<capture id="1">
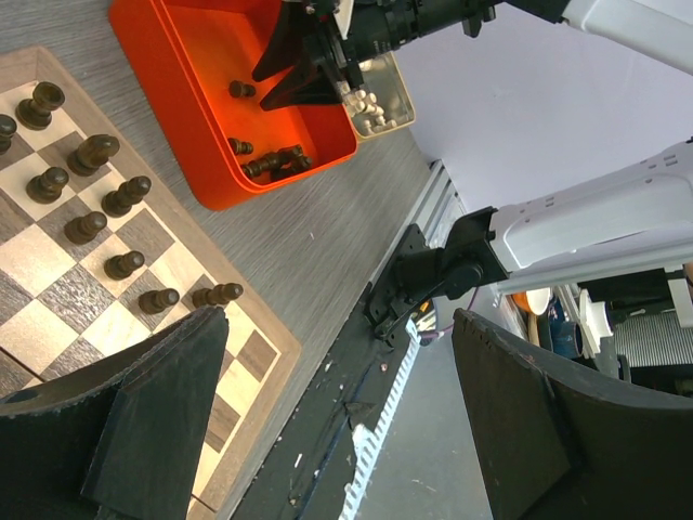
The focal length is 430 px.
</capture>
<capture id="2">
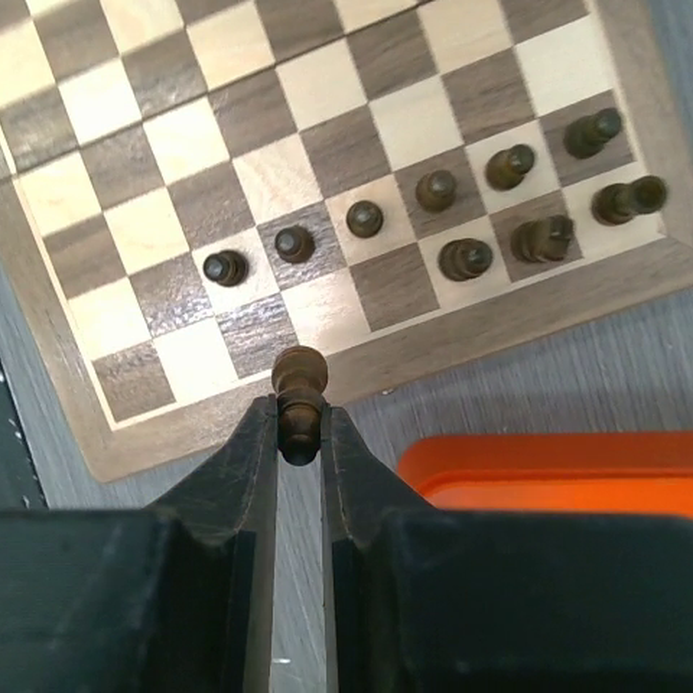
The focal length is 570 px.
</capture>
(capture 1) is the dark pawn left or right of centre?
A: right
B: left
B
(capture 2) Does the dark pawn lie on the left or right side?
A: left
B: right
B
